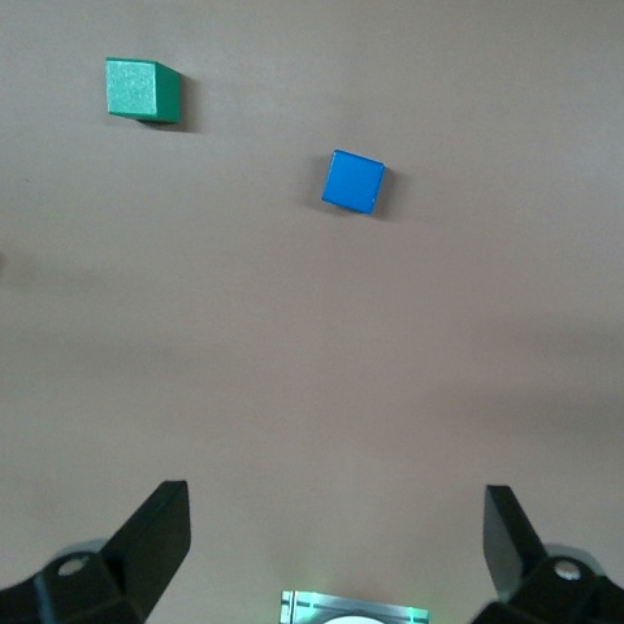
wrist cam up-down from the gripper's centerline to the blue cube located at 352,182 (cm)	up by 14.8
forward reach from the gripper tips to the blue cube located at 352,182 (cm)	33.7
